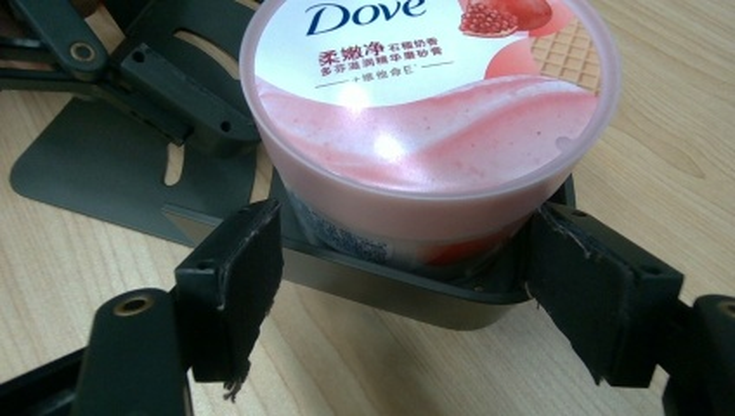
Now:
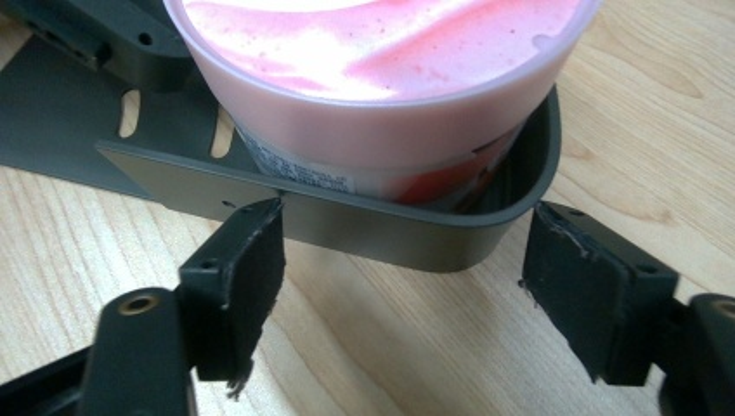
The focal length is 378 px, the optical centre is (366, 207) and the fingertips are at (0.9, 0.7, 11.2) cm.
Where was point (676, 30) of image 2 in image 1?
[682, 111]
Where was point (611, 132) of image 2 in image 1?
[619, 206]
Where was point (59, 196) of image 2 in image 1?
[111, 239]
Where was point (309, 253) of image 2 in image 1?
[339, 306]
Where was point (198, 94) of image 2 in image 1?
[245, 156]
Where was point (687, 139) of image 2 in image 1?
[689, 217]
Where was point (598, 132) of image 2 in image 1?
[608, 205]
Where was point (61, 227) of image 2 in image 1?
[111, 270]
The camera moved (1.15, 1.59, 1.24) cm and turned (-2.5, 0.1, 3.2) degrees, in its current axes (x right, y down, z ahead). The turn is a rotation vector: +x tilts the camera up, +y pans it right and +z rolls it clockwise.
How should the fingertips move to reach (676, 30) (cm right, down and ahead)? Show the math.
Match in image 1: (682, 111)
Lens distortion: small
With the camera's turn undone = (682, 111) rotated by (2.5, -0.1, -3.2) degrees = (679, 76)
Parallax in y = 76 - 30 = 46 px
Pixels from centre = 76 - 207 = -131 px
Depth = (focal length * move down - pixels from centre * move ahead) / parallax = (378 * 1.59 - (-131) * 1.24) / 46 = (601.02 - (-162.44)) / 46 = 763.46 / 46 = 16.6 cm
Right of the camera ≈ 13.7 cm
Down from the camera ≈ -7.9 cm
Offset = (right, down, depth) - fingertips = (13.7, -7.9, 16.6) - (0.9, 0.7, 11.2) = (12.8, -8.6, 5.4) cm
Between the fingers? no
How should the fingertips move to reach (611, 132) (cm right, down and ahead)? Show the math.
Match in image 1: (619, 206)
Lens distortion: small
With the camera's turn undone = (619, 206) rotated by (2.5, -0.1, -3.2) degrees = (618, 175)
Parallax in y = 175 - 132 = 43 px
Pixels from centre = 175 - 207 = -32 px
Depth = (focal length * move down - pixels from centre * move ahead) / parallax = (378 * 1.59 - (-32) * 1.24) / 43 = (601.02 - (-39.68)) / 43 = 640.7 / 43 = 14.9 cm
Right of the camera = (x - centre x) * depth / focal length = (611 - 366) * 14.9 / 378 = 9.7 cm
Down from the camera = (y - centre y) * depth / focal length = (132 - 207) * 14.9 / 378 = -3.0 cm
Offset = (right, down, depth) - fingertips = (9.7, -3.0, 14.9) - (0.9, 0.7, 11.2) = (8.8, -3.7, 3.7) cm
Between the fingers? no
